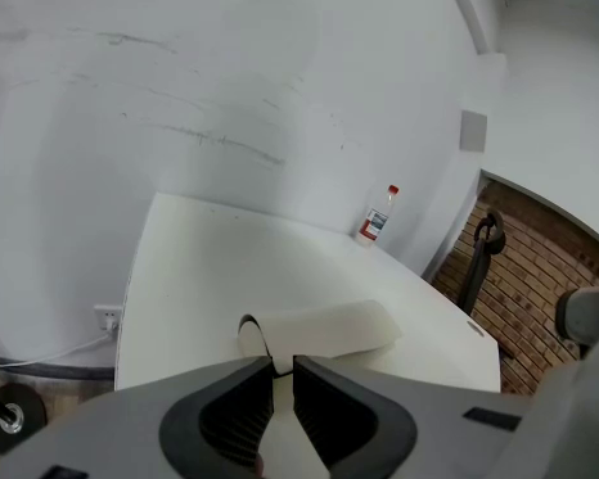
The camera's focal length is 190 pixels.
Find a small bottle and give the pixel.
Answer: 381,216
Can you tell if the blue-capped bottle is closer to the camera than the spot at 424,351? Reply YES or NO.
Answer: There isn't a blue-capped bottle in this view.
